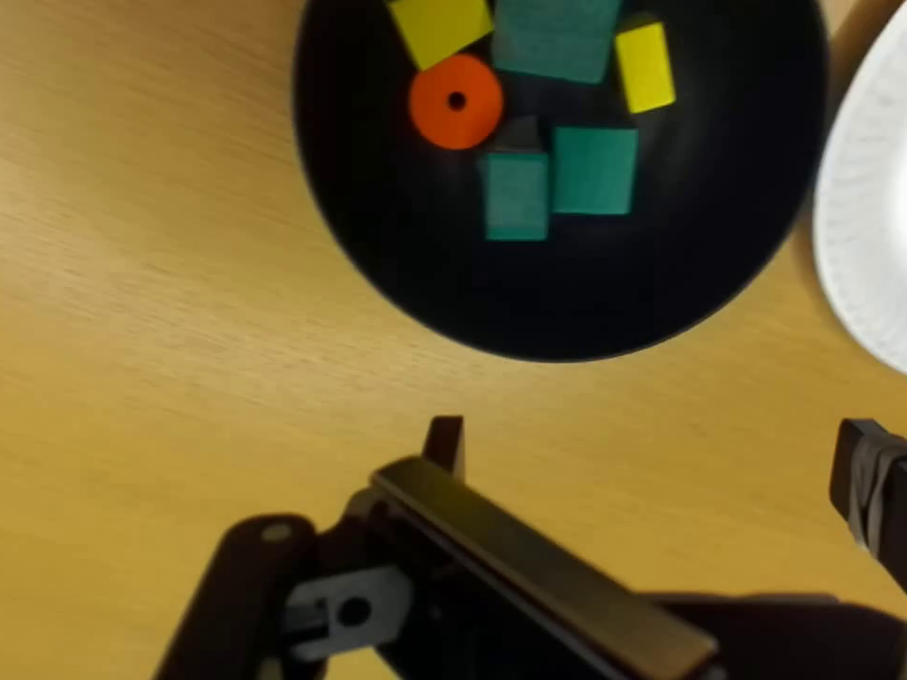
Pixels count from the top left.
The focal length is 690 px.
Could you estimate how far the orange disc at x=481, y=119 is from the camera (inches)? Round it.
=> 11
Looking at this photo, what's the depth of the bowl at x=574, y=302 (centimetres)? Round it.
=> 29
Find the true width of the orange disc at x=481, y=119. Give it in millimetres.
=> 37
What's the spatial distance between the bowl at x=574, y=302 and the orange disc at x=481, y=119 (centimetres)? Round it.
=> 8
